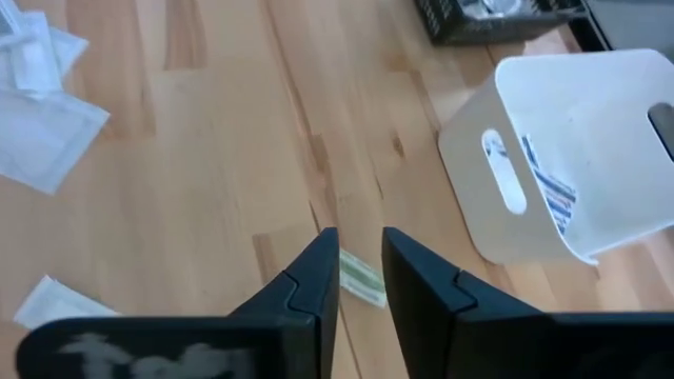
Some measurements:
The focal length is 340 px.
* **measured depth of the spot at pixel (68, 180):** 20.2 cm.
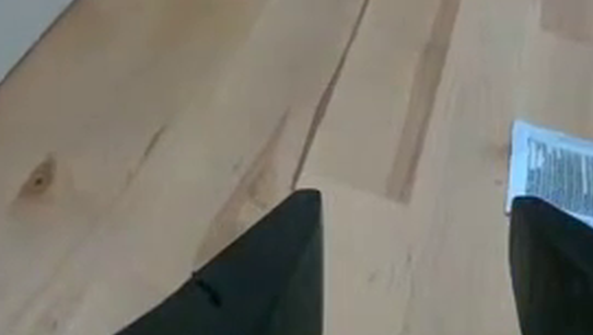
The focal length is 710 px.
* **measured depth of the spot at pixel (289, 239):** 8.9 cm.
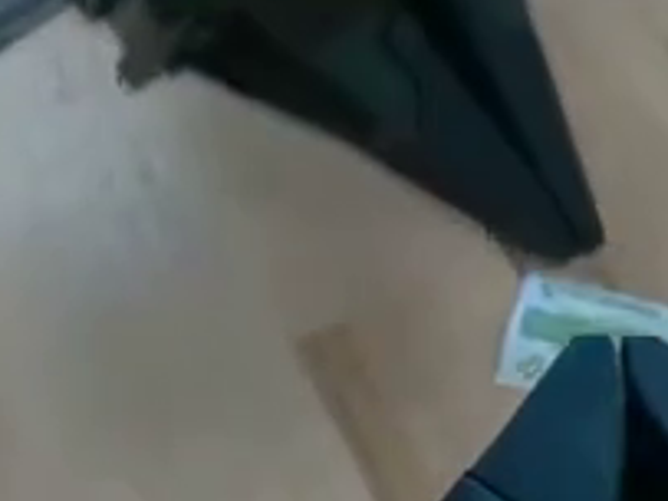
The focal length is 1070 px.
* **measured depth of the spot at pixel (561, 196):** 17.2 cm.
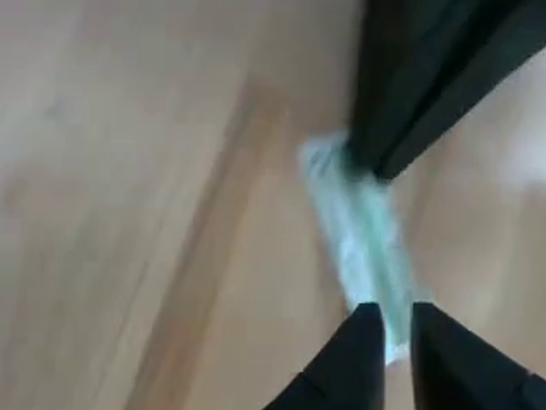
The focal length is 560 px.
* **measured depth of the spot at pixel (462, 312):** 15.7 cm.
